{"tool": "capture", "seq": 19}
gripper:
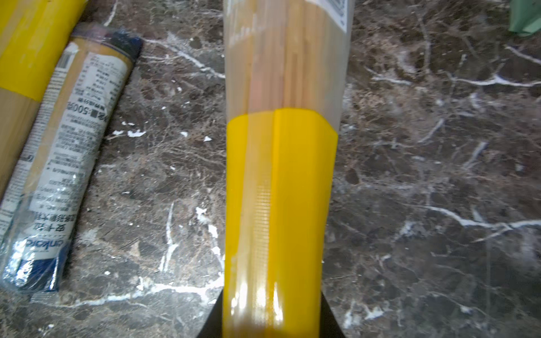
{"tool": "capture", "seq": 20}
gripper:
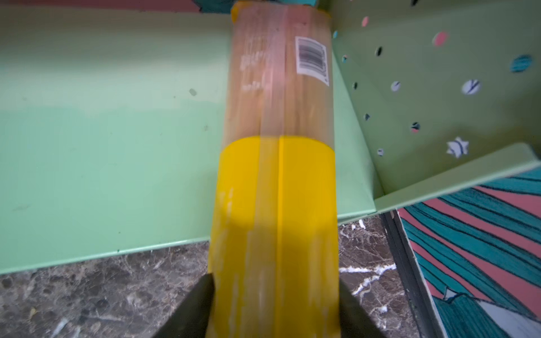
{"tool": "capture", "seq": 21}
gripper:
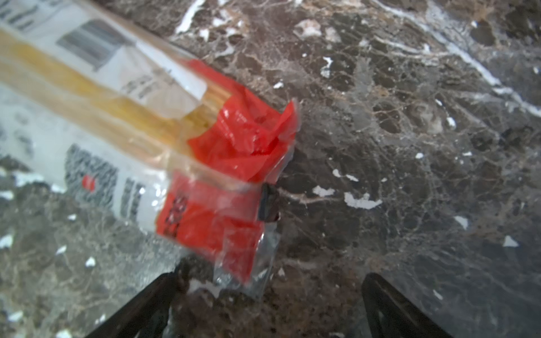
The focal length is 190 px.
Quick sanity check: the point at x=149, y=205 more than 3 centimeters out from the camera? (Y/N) Y
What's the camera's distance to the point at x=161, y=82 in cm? 8.3 centimeters
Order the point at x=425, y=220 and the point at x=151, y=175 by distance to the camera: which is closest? The point at x=151, y=175
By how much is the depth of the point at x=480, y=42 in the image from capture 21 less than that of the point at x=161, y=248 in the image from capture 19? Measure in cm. 8.9 centimeters
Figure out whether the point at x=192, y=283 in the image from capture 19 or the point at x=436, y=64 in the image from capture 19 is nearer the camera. The point at x=192, y=283 in the image from capture 19
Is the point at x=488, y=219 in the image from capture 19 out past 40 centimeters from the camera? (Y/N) N
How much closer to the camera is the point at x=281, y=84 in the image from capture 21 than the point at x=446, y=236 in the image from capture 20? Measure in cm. 15.0 centimeters
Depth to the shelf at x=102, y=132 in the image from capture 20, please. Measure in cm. 12.8 centimeters
